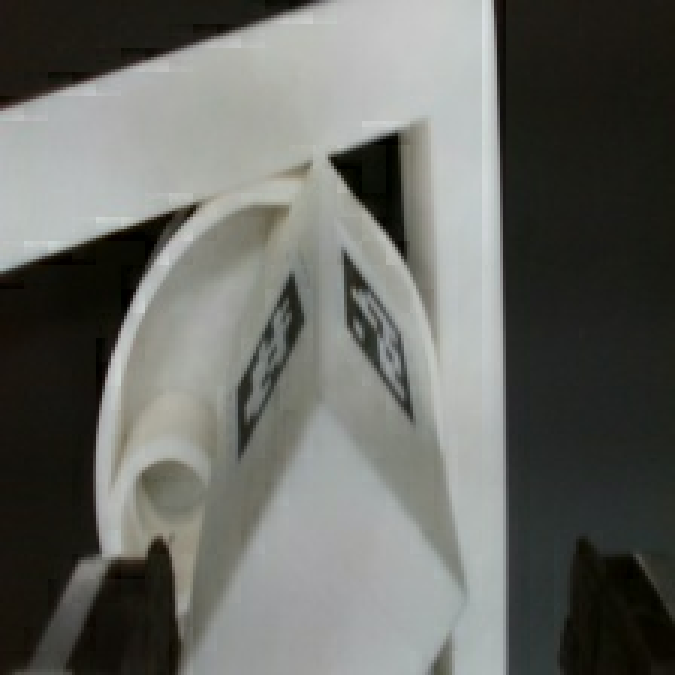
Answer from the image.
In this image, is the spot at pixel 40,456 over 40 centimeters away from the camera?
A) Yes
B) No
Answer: B
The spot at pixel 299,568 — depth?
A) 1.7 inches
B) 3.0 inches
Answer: B
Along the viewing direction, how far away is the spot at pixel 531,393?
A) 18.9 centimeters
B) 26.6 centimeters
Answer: A
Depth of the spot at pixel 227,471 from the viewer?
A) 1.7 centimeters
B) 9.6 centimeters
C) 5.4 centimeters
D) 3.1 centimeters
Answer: B
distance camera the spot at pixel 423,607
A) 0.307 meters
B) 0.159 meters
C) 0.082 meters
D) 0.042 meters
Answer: C
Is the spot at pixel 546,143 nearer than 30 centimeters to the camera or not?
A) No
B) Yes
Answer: B
